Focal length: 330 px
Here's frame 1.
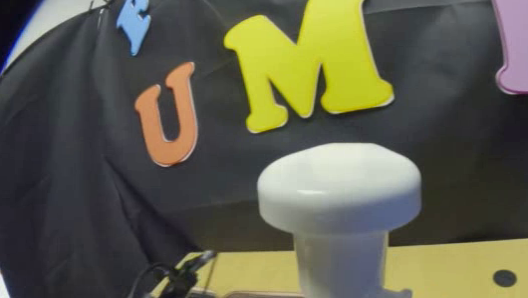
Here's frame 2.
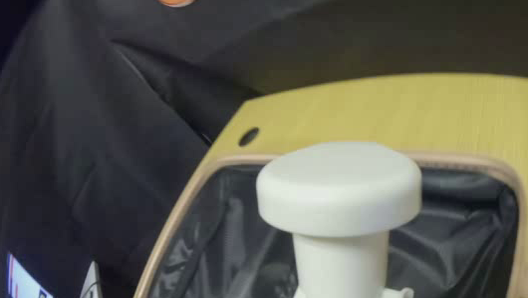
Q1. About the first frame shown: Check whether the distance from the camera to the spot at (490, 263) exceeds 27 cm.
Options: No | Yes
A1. Yes

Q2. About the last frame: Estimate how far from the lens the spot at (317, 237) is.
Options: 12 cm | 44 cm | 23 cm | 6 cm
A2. 6 cm

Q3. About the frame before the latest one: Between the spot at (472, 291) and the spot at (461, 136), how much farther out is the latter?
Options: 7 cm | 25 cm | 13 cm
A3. 13 cm

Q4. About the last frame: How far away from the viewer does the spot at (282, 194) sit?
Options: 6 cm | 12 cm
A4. 6 cm

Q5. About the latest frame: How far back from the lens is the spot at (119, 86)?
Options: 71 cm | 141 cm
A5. 71 cm

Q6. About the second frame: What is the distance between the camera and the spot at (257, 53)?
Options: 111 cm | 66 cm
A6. 66 cm

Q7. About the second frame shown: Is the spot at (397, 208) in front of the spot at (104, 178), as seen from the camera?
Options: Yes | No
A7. Yes

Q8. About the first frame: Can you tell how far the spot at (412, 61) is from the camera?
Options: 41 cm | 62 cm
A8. 62 cm

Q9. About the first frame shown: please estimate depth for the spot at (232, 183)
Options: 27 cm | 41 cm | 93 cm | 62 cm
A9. 93 cm

